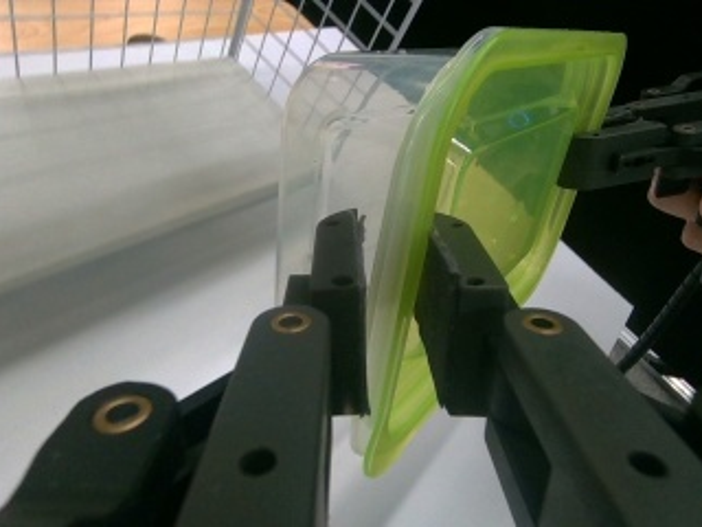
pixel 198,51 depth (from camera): 45.4 cm
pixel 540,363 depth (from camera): 6.7 cm
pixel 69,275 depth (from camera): 28.5 cm
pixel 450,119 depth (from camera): 9.5 cm
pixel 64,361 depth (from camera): 25.6 cm
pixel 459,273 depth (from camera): 8.6 cm
